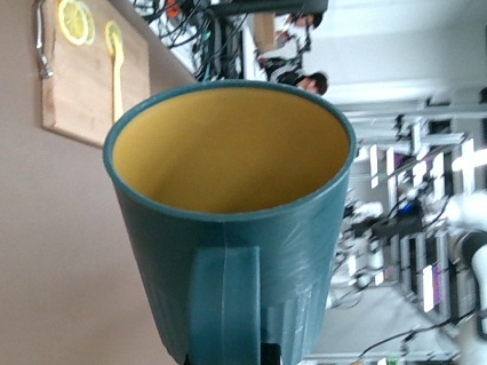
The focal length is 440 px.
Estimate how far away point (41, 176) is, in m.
0.54
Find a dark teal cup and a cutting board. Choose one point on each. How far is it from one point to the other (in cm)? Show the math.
Dark teal cup: pixel (229, 172), depth ~ 17.9 cm
Cutting board: pixel (79, 89), depth ~ 61.6 cm
Difference in the image plane ~ 28.1 cm
Depth difference = 61.6 - 17.9 = 43.7 cm
Straight-line distance = sqrt(difference in the image plane**2 + depth difference**2) = sqrt(28.1**2 + 43.7**2) = 52.0 cm
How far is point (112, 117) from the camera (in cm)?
71.0
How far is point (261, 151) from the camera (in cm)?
17.7
